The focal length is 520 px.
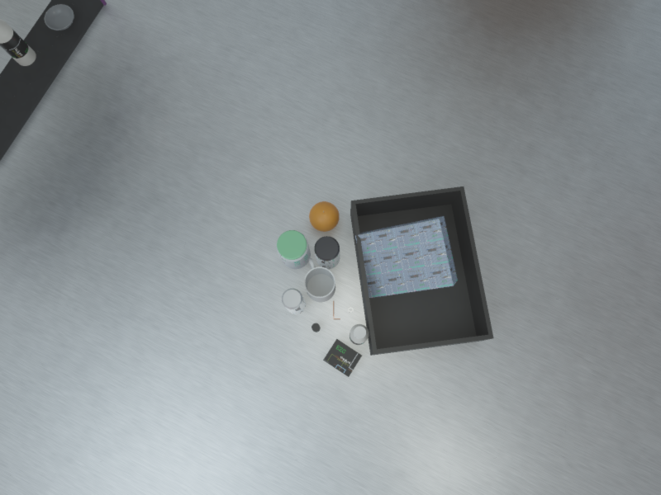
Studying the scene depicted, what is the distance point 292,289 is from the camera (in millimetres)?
1313

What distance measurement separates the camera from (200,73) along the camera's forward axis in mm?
1608

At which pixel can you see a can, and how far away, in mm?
(293,301), 1306 mm

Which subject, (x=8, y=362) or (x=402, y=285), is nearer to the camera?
(x=402, y=285)

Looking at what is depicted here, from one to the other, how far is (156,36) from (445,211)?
104.6cm

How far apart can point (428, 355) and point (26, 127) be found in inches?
53.39

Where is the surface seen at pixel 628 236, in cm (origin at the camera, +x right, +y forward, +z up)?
(83.2, 146.4, 3.1)

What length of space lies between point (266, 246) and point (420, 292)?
1.473 feet

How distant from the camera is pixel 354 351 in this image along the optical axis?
4.521ft

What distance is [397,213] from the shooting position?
149.0 centimetres

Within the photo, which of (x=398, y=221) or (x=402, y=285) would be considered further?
(x=398, y=221)

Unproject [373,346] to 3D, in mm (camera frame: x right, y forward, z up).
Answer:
(107, 1291, -243)

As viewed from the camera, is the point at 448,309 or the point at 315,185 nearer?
the point at 448,309

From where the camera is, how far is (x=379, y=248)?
134.0cm

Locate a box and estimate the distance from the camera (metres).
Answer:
(342, 357), 1.375 metres

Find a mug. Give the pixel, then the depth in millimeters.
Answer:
(320,283), 1447 millimeters

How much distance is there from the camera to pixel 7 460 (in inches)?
53.58

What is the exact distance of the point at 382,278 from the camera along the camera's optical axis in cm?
134.9

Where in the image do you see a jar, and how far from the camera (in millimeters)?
[293,249], 1342 millimeters

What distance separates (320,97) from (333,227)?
0.42 meters

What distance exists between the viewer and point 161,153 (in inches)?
61.01
